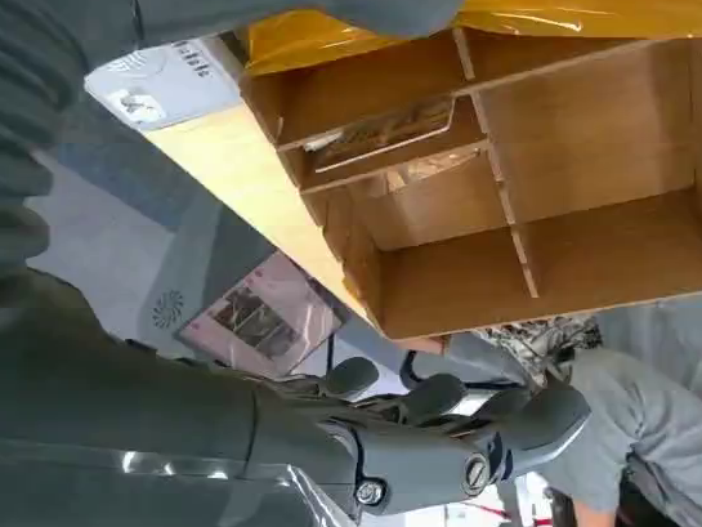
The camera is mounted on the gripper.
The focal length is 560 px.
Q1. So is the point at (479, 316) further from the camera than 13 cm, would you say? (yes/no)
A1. Yes.

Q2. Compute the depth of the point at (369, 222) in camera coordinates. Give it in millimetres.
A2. I'd estimate 350 mm.

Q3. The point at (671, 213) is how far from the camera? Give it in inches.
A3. Depth: 11.3 in.

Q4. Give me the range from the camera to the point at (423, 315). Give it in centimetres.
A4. I'd estimate 33.4 cm.

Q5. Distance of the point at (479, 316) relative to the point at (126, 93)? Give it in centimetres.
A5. 23.1 cm or so.

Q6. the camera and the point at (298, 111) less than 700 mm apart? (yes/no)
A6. Yes.

